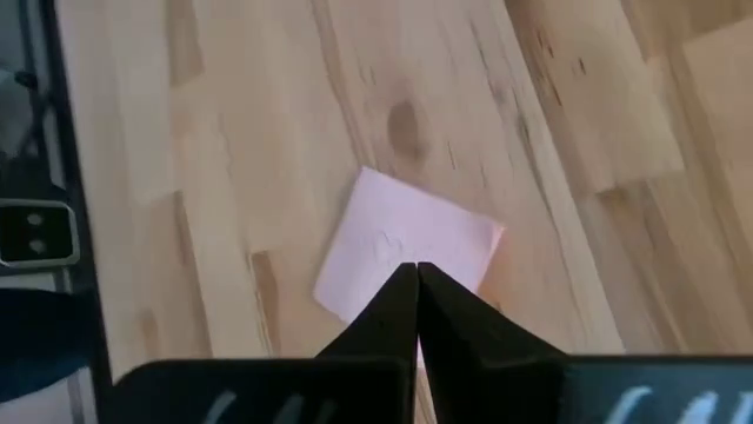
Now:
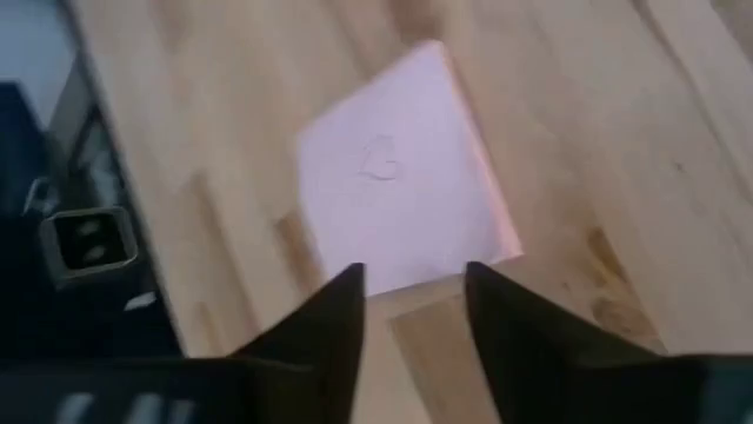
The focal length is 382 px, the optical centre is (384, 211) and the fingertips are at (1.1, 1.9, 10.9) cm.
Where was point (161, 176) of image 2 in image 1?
[129, 186]
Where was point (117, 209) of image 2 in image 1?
[66, 205]
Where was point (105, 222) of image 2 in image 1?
[49, 215]
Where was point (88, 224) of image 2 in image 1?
[35, 216]
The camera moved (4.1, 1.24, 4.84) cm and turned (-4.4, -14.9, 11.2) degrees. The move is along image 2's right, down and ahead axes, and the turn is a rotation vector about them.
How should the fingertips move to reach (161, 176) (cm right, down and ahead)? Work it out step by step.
In image 1: (129, 186)
Lens distortion: small
With the camera's turn undone = (129, 186) rotated by (4.4, 14.9, -11.2) degrees = (250, 197)
Shift in x = 250 - 161 = 89 px
Pixels from centre = 250 - 384 = -134 px
Depth = (focal length · move right - pixels from centre · move ahead) / shift = (382 · 4.1 - (-134) · 4.84) / 89 = (1566.2 - (-648.56)) / 89 = 2214.76 / 89 = 24.9 cm
Right of the camera ≈ -14.7 cm
Down from the camera ≈ -2.3 cm
From the fingertips = (right, down, depth) - fingertips = (-14.7, -2.3, 24.9) - (1.1, 1.9, 10.9) = (-15.8, -4.2, 14.0) cm
Would the fingertips close on that exact spot? no
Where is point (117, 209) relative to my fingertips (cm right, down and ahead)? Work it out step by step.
In image 1: (66, 205)
Lens distortion: small
With the camera's turn undone = (66, 205) rotated by (4.4, 14.9, -11.2) degrees = (208, 222)
Shift in x = 208 - 117 = 91 px
Pixels from centre = 208 - 384 = -176 px
Depth = (focal length · move right - pixels from centre · move ahead) / shift = (382 · 4.1 - (-176) · 4.84) / 91 = (1566.2 - (-851.84)) / 91 = 2418.04 / 91 = 26.6 cm
Right of the camera ≈ -18.9 cm
Down from the camera ≈ -0.2 cm
From the fingertips = (right, down, depth) - fingertips = (-18.9, -0.2, 26.6) - (1.1, 1.9, 10.9) = (-20.0, -2.1, 15.7) cm
Would the fingertips close on that exact spot? no
